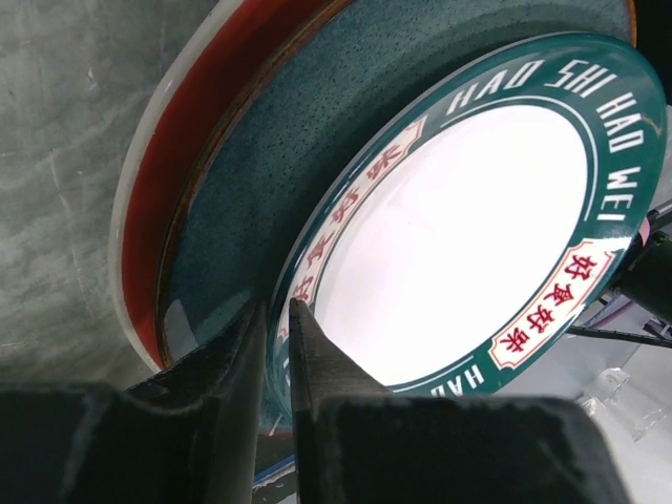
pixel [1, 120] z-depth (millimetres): 107
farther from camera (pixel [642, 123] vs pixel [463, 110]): pixel [642, 123]
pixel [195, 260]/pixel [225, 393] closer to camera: pixel [225, 393]
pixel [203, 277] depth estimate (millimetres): 124
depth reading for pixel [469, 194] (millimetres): 188
